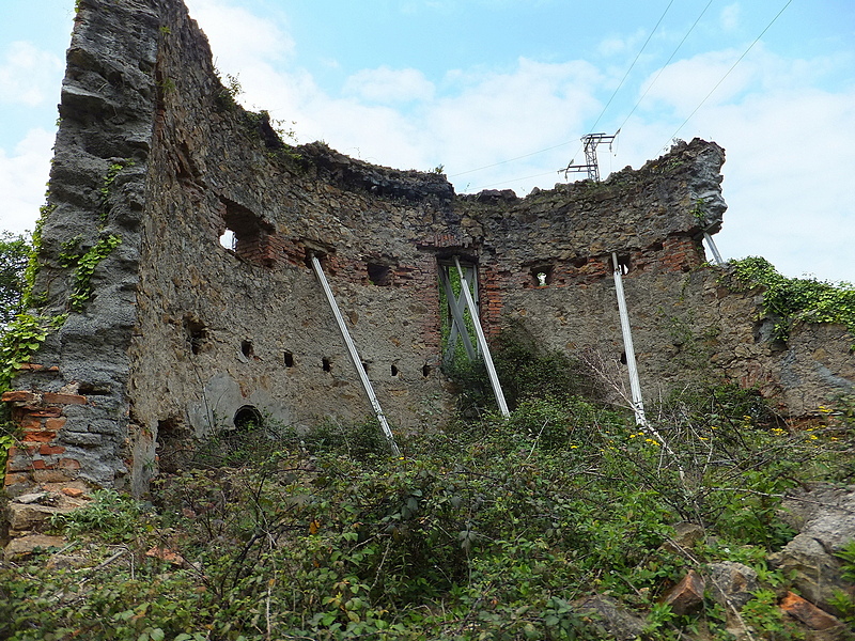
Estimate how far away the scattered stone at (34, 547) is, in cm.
351.8
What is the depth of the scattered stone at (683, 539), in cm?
329.9
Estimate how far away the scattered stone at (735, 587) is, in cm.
285.7
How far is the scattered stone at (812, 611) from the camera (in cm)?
264.8
